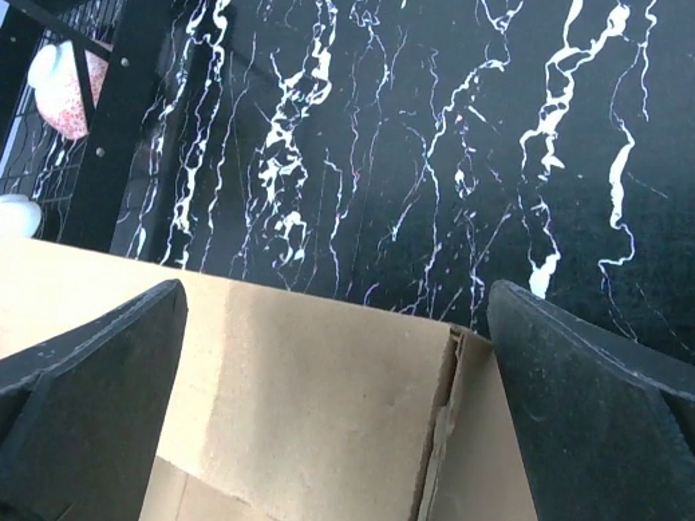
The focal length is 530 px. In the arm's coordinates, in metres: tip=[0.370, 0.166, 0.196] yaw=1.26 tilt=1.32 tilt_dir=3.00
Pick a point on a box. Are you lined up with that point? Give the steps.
Box: pixel (326, 419)
Where the gripper would land, going straight down: (350, 298)
Gap right in the image ≈ -0.007 m
Gap up in the image ≈ -0.034 m
Image right, in the arm's axes = (cos(yaw), sin(yaw)) = (cos(1.26), sin(1.26)) = (0.306, 0.952)
Image up, in the arm's axes = (-sin(yaw), cos(yaw)) = (-0.952, 0.306)
Move = gap right × image right + gap up × image up = -0.007 × (0.306, 0.952) + (-0.034) × (-0.952, 0.306) = (0.030, -0.017) m
New position = tip + move = (0.370, 0.166) + (0.030, -0.017) = (0.400, 0.149) m
Distance to move = √(0.030² + (-0.017)²) = 0.034 m
Lined up (within 0.02 m)? 0.034 ≥ 0.02, so no
